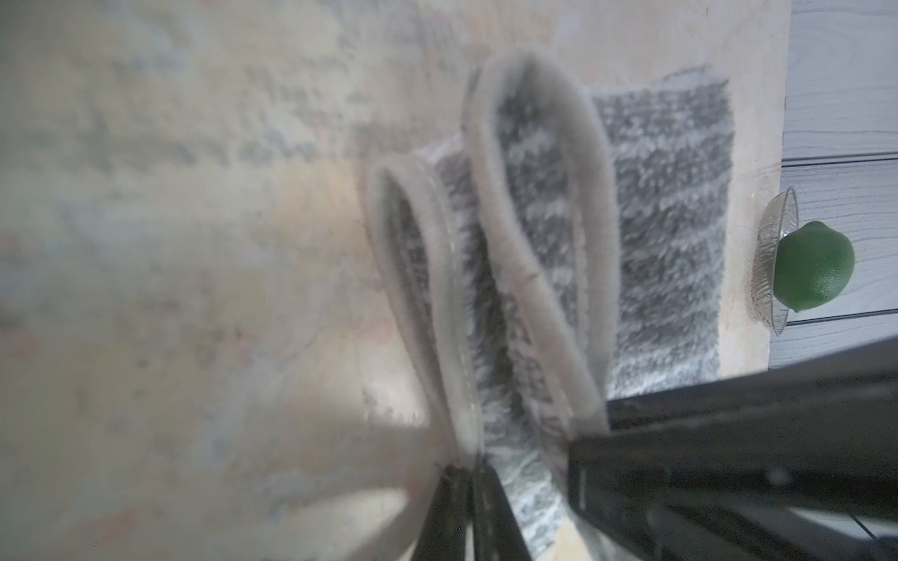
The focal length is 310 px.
Is it a move to the right to line the TCP up with the lime? Return JSON. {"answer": true}
Given the gripper's current pointing direction, how far ahead of the fingertips is the lime? In cm, please. Return JSON. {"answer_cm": 23.7}
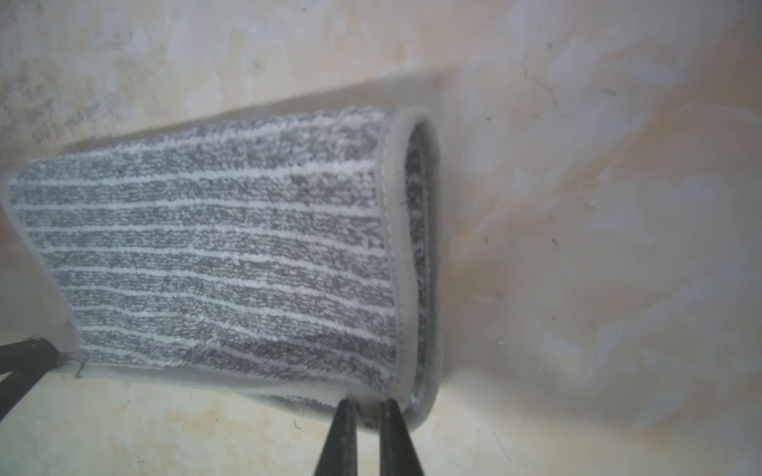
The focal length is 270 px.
Is it a move to the right to line the TCP up with the cloth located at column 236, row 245? Return JSON. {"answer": false}
Given the gripper's current pointing direction, how far ahead of the fingertips is the cloth? In cm, please. Return JSON. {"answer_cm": 4.1}
